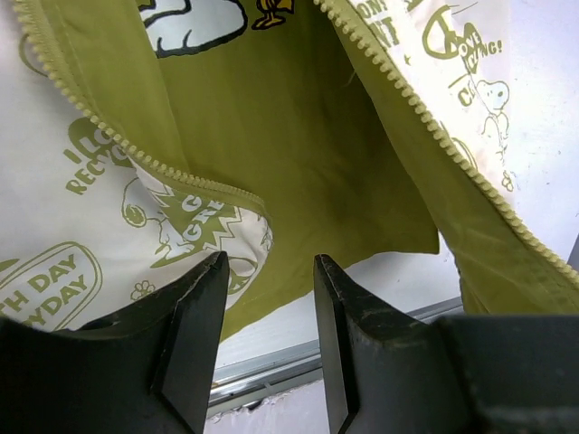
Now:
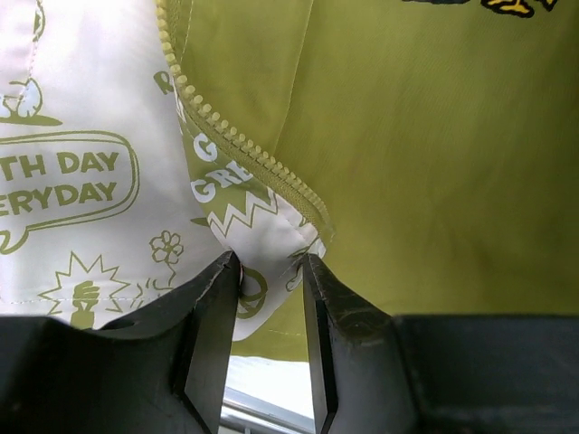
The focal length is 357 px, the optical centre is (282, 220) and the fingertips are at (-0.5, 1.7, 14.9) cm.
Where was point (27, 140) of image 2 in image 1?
[1, 286]
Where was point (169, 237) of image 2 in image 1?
[141, 285]
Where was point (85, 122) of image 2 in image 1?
[36, 248]
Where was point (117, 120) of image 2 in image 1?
[58, 233]
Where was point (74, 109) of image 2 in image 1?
[22, 243]
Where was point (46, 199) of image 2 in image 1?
[41, 317]
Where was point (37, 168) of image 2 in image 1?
[21, 301]
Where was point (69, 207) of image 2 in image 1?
[60, 312]
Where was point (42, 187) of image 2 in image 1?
[32, 311]
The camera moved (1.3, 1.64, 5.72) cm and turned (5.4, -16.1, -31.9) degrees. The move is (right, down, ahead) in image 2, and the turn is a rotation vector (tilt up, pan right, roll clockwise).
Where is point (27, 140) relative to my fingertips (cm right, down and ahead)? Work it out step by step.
In image 1: (1, 286)
Lens distortion: small
Corrected for the turn = (1, 286) rotated by (-5.4, 16.1, 31.9) degrees = (131, 196)
Shift in x = 131 - 27 = 104 px
Pixels from centre = 131 - 282 = -151 px
Depth = (focal length × move right - pixels from centre × move ahead) / shift = (357 × 1.3 - (-151) × 5.72) / 104 = (464.1 - (-863.72)) / 104 = 1327.82 / 104 = 12.8 cm
Right of the camera ≈ -9.3 cm
Down from the camera ≈ -2.9 cm
Offset = (right, down, depth) - fingertips = (-9.3, -2.9, 12.8) - (-0.5, 1.7, 14.9) = (-8.8, -4.6, -2.1) cm
Between the fingers? no
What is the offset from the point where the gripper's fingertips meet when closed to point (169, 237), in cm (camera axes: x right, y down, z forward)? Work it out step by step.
In image 1: (141, 285)
Lens distortion: small
Corrected for the turn = (141, 285) rotated by (-5.4, 16.1, 31.9) degrees = (222, 259)
Shift in x = 222 - 169 = 53 px
Pixels from centre = 222 - 282 = -60 px
Depth = (focal length × move right - pixels from centre × move ahead) / shift = (357 × 1.3 - (-60) × 5.72) / 53 = (464.1 - (-343.2)) / 53 = 807.3 / 53 = 15.2 cm
Right of the camera = (x - centre x) × depth / focal length = (169 - 282) × 15.2 / 357 = -4.8 cm
Down from the camera = (y - centre y) × depth / focal length = (237 - 220) × 15.2 / 357 = 0.7 cm
Offset = (right, down, depth) - fingertips = (-4.8, 0.7, 15.2) - (-0.5, 1.7, 14.9) = (-4.3, -1.0, 0.3) cm
Between the fingers? maybe
